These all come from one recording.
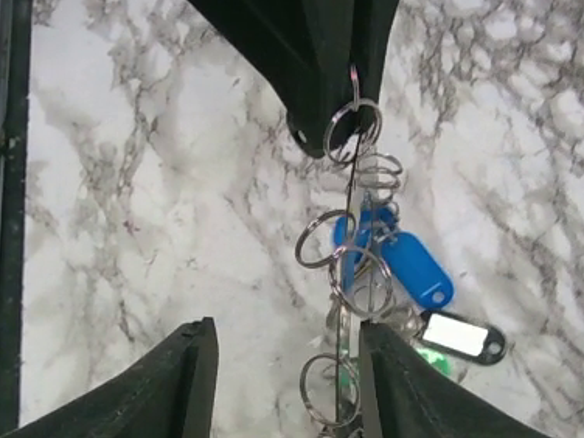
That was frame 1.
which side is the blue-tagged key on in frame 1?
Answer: right
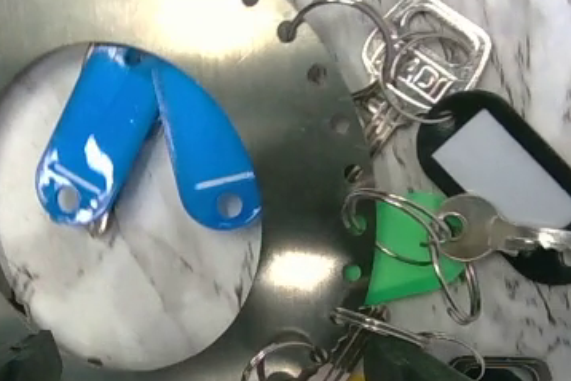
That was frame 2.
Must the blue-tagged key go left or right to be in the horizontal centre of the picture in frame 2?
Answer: right
